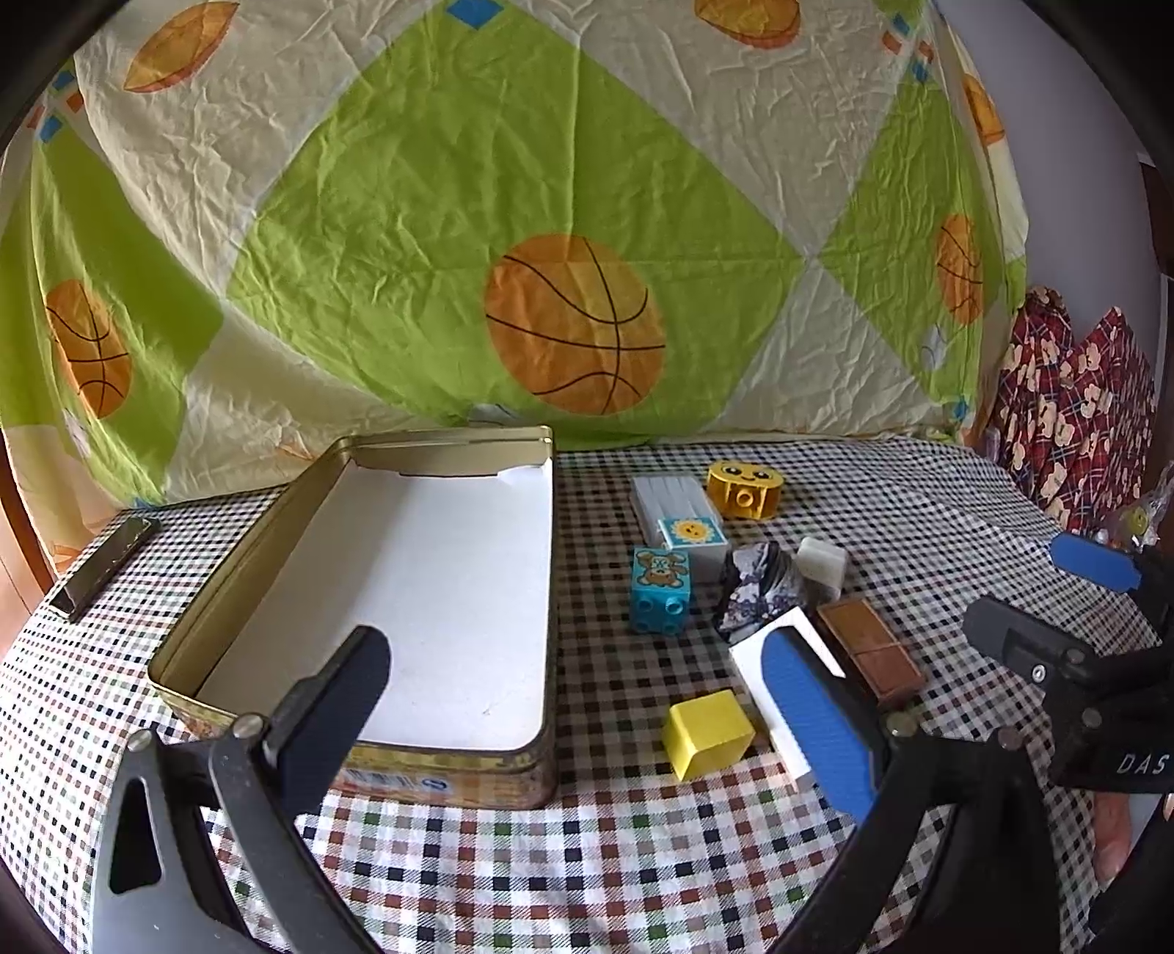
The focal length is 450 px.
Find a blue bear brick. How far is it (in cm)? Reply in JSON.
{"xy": [662, 588], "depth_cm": 22.5}
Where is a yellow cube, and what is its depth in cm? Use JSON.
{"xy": [706, 733], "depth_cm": 15.2}
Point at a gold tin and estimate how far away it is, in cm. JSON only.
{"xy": [434, 776], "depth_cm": 12.8}
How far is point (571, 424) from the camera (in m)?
0.403
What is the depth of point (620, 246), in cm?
32.0
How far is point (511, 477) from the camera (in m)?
0.377
